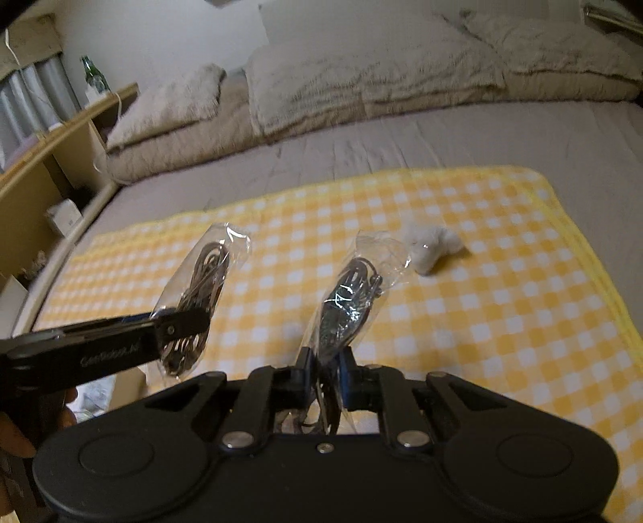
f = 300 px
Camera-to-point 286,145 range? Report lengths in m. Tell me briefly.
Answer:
Somewhere near 0.670 metres.
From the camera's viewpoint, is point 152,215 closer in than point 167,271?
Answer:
no
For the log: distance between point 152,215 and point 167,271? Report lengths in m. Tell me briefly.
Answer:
About 0.236 metres, straight-line.
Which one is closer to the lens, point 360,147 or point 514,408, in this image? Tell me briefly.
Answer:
Should be point 514,408.
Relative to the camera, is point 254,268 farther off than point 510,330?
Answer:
yes
